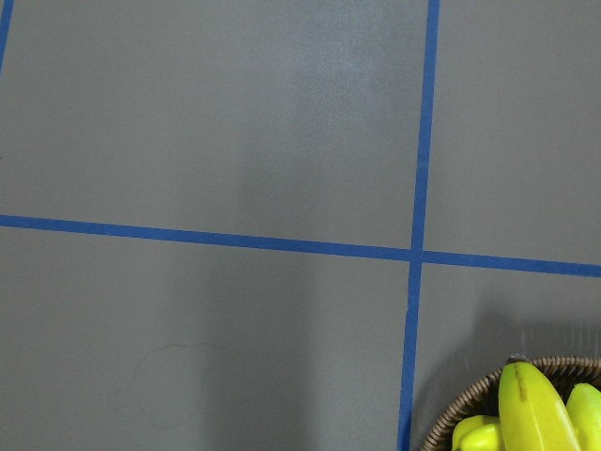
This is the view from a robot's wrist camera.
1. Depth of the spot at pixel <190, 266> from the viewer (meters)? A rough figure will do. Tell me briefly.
The spot at pixel <190, 266> sits 0.37 meters from the camera.
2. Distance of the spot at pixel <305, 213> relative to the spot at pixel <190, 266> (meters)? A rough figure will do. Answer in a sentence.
The distance of the spot at pixel <190, 266> from the spot at pixel <305, 213> is about 0.11 meters.
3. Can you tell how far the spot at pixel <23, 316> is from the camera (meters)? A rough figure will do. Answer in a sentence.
The camera sees the spot at pixel <23, 316> at a depth of 0.38 meters.
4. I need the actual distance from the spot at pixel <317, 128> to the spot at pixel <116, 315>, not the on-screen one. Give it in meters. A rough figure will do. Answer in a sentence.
The actual distance between the spot at pixel <317, 128> and the spot at pixel <116, 315> is close to 0.24 meters.
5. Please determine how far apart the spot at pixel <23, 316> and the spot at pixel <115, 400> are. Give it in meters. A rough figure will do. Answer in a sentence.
Taking depth into account, the spot at pixel <23, 316> and the spot at pixel <115, 400> are 0.11 meters apart.
